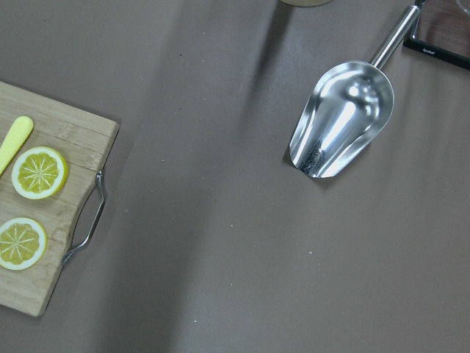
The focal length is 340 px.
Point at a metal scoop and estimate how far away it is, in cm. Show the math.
Location: (349, 104)
Opposite edges: (334, 67), (390, 115)
Size in the image = √((390 - 334)² + (115 - 67)²) = 74 px
Physical size ≈ 9.1 cm
Depth = focal length · physical size / size in the image = 340 · 9.1 / 74 = 41.8 cm
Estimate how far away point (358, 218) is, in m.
0.429
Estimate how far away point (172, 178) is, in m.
0.424
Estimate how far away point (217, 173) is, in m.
0.427
